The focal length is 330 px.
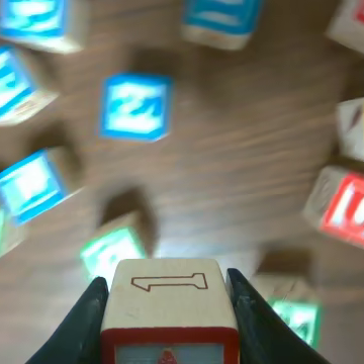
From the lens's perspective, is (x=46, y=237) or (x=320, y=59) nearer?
(x=320, y=59)

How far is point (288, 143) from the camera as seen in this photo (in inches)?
7.72

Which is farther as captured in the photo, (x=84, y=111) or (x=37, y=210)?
(x=84, y=111)

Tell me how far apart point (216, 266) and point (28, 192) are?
0.128 meters

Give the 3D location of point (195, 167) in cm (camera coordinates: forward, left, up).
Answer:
(20.1, -0.8, 0.9)

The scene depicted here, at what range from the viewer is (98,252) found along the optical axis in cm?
18.0

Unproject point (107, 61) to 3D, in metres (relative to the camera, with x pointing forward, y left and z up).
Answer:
(0.192, 0.045, 0.072)

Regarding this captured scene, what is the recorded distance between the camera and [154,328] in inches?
2.77

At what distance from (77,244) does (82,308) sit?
148 millimetres

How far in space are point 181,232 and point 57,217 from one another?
8.2 cm

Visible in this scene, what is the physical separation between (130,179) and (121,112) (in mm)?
50

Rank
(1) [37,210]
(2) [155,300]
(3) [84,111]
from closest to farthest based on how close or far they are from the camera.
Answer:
(2) [155,300] < (1) [37,210] < (3) [84,111]

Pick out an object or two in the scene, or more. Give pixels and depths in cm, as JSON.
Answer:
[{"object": "red-edged block", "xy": [166, 310], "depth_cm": 7.6}]

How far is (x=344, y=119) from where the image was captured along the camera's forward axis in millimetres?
185

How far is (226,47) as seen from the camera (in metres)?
0.185

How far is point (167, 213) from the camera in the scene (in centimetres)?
20.6

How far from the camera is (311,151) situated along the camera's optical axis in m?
0.196

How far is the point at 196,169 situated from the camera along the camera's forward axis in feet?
0.659
